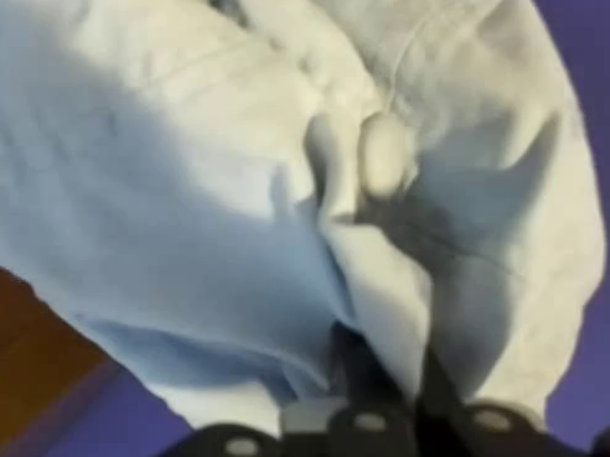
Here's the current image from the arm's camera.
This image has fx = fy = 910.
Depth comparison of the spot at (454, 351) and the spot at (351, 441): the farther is the spot at (454, 351).
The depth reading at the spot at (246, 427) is 12.2 centimetres.
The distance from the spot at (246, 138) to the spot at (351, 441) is 6.6 centimetres.
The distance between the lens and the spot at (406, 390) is 14.2 centimetres.
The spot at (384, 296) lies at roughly 15.4 centimetres from the camera.
